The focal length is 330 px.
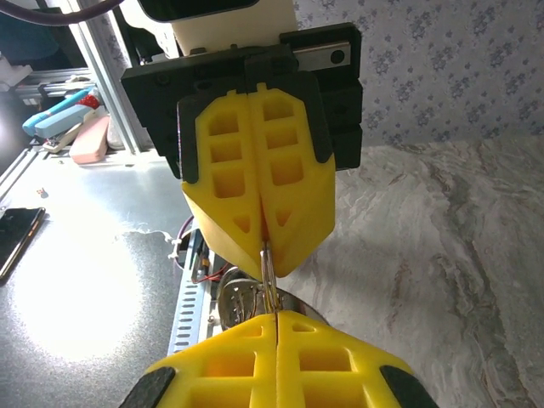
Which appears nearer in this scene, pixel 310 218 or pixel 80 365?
pixel 310 218

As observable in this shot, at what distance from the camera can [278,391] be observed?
57 mm

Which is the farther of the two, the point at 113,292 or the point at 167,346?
the point at 113,292

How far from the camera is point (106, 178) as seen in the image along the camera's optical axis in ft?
2.323

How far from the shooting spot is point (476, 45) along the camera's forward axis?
0.641 metres

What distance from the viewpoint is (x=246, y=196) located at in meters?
0.104

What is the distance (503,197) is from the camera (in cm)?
59.4

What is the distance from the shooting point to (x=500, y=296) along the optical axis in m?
0.461

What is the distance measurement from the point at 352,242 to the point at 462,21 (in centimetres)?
46.5

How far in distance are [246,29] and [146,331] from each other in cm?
43.9

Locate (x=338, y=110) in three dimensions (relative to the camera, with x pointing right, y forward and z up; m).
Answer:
(0.031, 0.157, 0.044)

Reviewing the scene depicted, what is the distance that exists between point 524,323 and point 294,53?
0.486 m

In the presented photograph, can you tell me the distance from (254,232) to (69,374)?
46.5 cm

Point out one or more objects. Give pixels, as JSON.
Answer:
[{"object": "keyring", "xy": [269, 280]}]

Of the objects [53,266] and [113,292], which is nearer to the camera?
[113,292]

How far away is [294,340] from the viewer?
7.5 centimetres

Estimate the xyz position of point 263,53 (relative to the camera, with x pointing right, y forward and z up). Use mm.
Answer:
(-4, 131, 59)

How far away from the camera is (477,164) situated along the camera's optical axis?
2.178 feet
